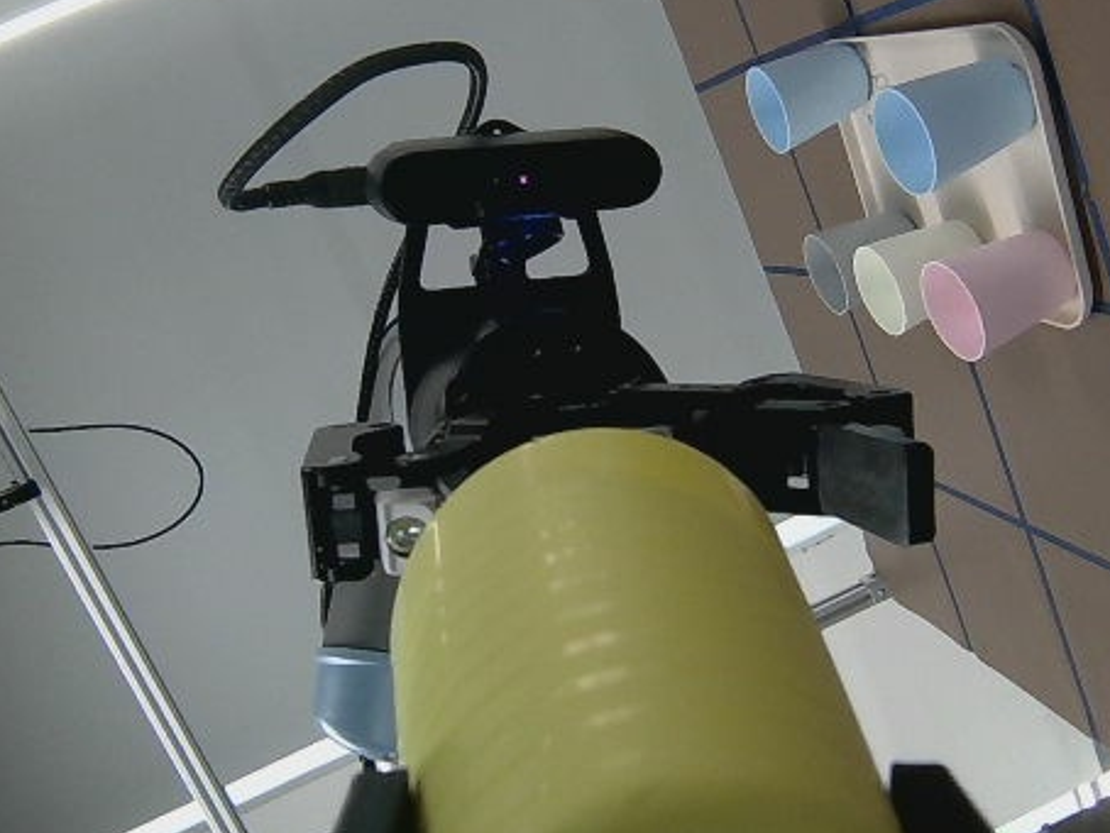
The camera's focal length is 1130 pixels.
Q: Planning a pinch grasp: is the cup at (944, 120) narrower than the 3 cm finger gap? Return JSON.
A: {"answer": false}
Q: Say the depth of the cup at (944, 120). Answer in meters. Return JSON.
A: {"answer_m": 0.726}
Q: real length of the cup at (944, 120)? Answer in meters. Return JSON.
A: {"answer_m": 0.102}
